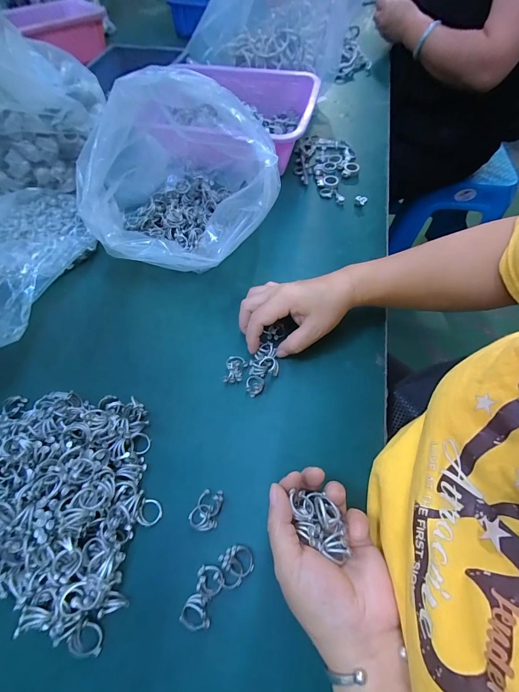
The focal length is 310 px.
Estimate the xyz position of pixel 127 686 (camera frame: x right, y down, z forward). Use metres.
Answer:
(-0.098, 0.254, 0.227)

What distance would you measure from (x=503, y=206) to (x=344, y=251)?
0.846 meters

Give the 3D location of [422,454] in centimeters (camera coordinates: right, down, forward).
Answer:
(11.3, 7.5, 21.2)

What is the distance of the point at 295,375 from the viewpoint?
1.128 feet

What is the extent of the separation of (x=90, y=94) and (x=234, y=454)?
50.2 cm

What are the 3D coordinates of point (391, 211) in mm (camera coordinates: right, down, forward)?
(423, -430, 976)

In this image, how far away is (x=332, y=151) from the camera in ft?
1.816

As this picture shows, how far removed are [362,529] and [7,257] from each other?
0.502 metres

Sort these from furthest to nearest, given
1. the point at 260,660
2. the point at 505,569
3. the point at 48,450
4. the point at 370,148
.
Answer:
1. the point at 370,148
2. the point at 48,450
3. the point at 260,660
4. the point at 505,569

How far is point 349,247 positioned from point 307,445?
0.926ft

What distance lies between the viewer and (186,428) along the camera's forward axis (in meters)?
0.318

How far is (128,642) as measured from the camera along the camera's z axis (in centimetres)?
23.7

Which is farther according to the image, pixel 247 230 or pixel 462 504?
pixel 247 230

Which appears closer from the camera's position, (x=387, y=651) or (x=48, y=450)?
(x=387, y=651)

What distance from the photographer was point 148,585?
25.2 centimetres

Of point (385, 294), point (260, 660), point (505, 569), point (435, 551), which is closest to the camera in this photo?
point (505, 569)

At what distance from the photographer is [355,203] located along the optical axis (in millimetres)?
479

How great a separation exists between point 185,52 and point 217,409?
0.746m

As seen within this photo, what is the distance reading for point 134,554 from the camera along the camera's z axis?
0.262m

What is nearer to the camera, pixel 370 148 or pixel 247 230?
pixel 247 230

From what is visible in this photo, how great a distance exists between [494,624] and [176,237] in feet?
1.523

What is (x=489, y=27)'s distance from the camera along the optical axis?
566 mm

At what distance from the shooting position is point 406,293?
32.3 cm
